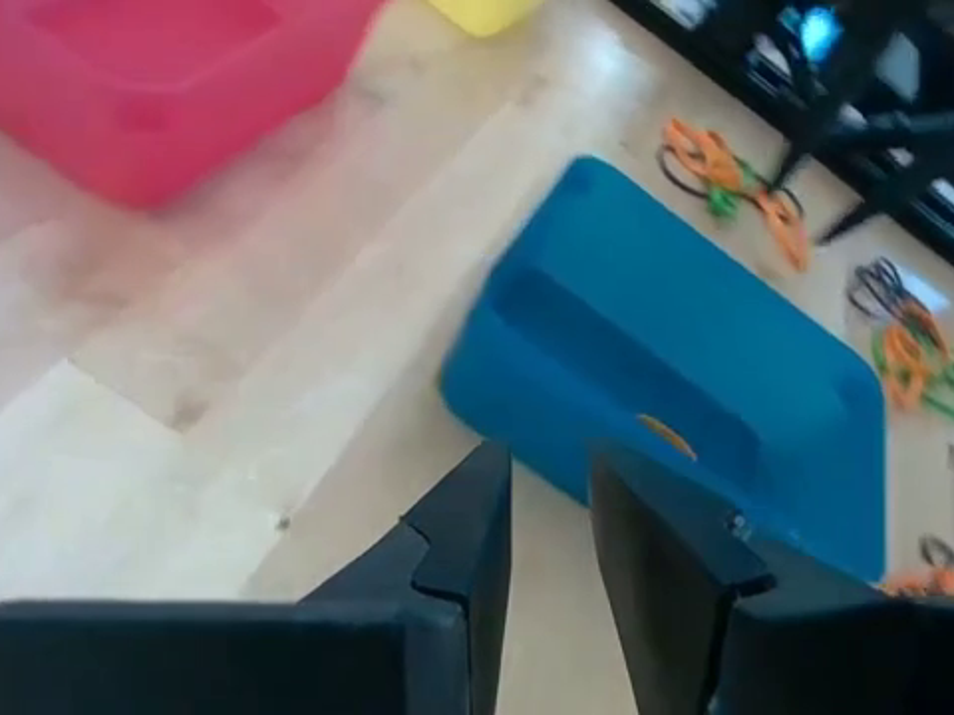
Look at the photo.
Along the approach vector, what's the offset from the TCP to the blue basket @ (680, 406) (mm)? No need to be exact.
210
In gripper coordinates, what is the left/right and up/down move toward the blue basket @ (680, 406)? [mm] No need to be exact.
90 right and 79 down
